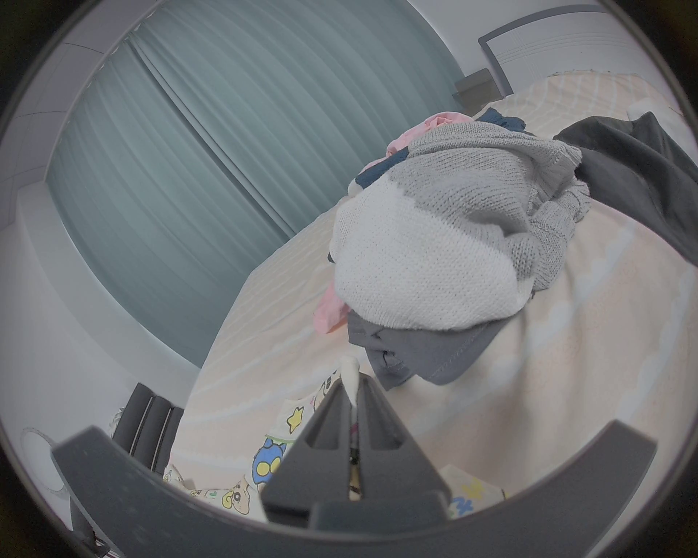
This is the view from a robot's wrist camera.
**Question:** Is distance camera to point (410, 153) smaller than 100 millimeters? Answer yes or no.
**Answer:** no

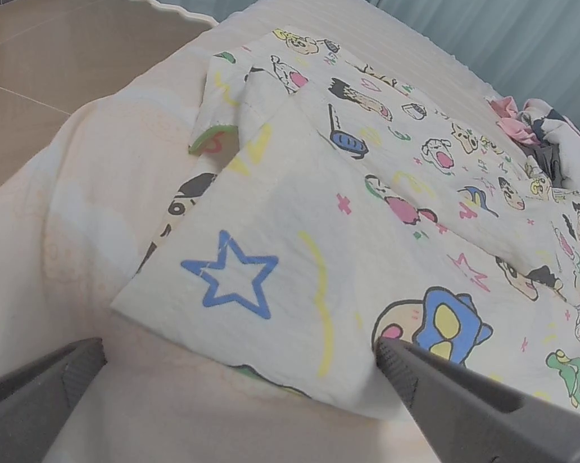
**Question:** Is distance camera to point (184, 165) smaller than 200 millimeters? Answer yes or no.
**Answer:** yes

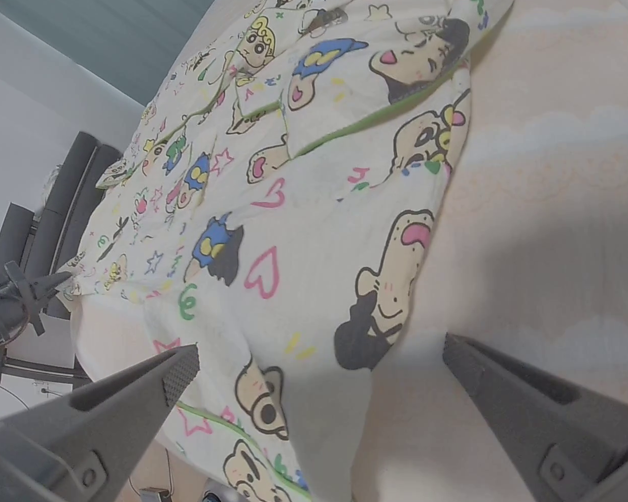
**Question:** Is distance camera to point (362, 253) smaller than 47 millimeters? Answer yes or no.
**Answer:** no

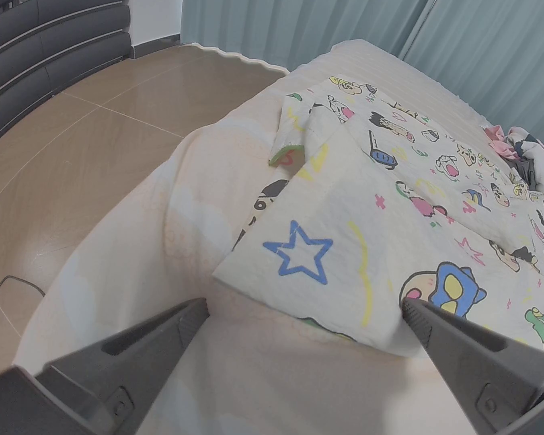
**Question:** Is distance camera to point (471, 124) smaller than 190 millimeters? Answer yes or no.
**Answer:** no

